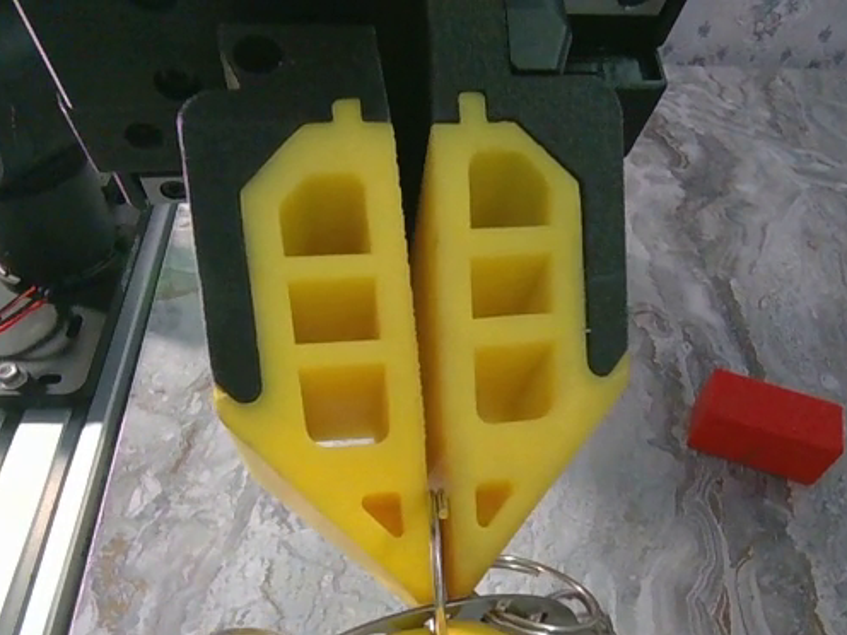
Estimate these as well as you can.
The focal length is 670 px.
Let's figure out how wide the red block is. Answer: To grasp the red block, the gripper must open about 4.0 cm.
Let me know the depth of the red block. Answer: The distance between the lens and the red block is 29.8 cm.
